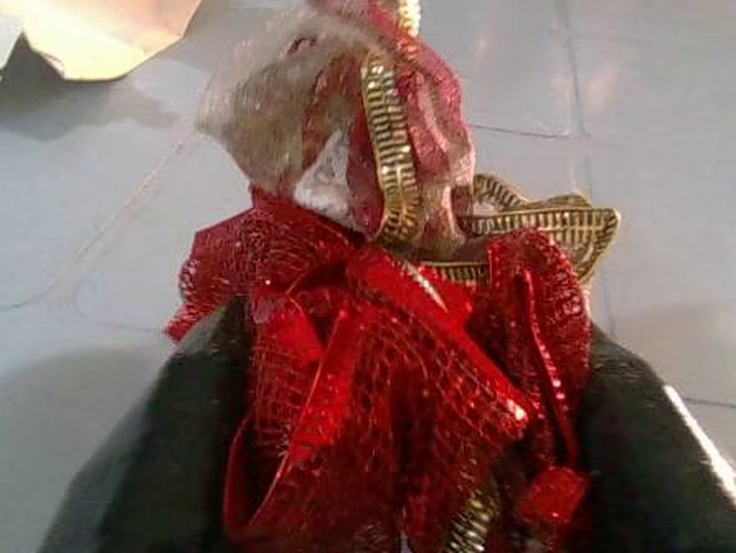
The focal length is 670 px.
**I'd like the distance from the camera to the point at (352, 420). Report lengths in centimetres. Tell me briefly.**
The range from the camera to the point at (352, 420) is 6.5 cm.

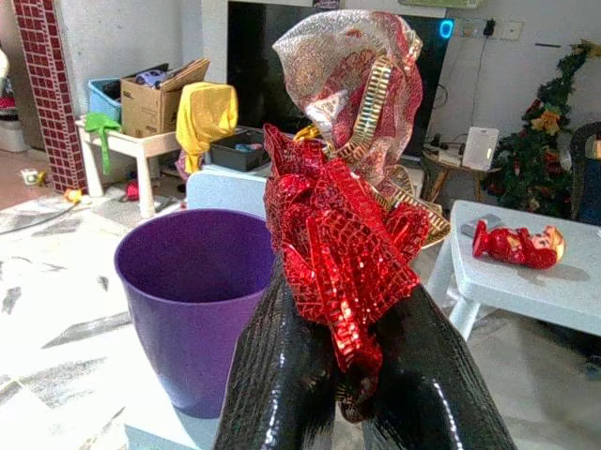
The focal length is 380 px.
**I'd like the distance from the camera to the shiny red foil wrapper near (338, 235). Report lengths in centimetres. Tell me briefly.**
The range from the camera to the shiny red foil wrapper near (338, 235) is 6.4 cm.

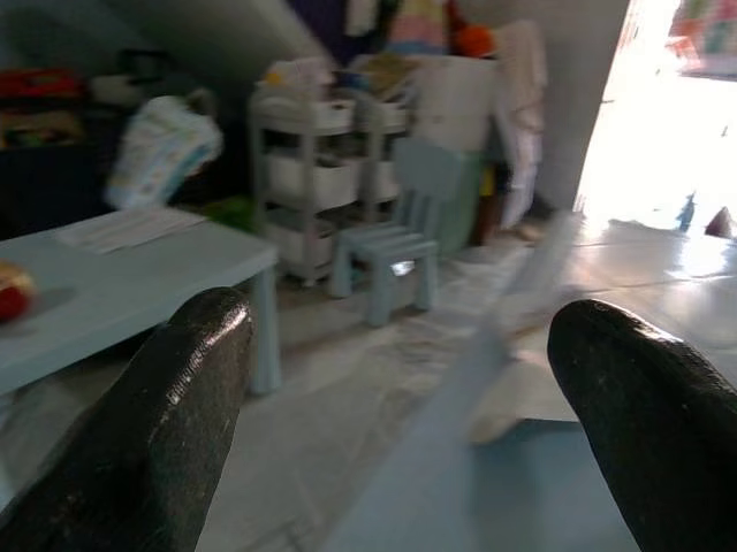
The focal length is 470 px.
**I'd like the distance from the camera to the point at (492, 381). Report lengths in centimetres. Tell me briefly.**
The range from the camera to the point at (492, 381) is 29.7 cm.

